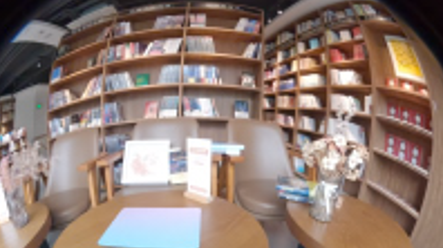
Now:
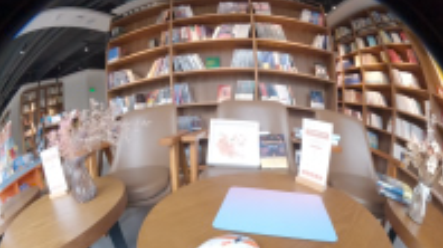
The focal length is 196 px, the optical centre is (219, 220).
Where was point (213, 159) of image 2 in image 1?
[128, 179]
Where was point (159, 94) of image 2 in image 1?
[91, 115]
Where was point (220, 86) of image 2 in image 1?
[147, 102]
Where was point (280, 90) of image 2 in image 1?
[204, 103]
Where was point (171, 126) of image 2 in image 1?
[93, 149]
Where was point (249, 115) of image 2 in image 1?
[161, 133]
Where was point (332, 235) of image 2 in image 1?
[195, 244]
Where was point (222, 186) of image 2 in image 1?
[117, 208]
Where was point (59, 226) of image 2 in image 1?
out of view
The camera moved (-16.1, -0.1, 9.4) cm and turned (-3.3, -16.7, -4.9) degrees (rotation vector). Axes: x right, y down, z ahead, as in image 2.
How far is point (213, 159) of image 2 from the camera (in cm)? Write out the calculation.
In image 1: (128, 179)
Lens distortion: too large to triangulate
Depth by eye ≈ 103.4 cm
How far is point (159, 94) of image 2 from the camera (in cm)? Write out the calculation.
In image 1: (91, 115)
Lens distortion: too large to triangulate
Depth by eye ≈ 174.1 cm
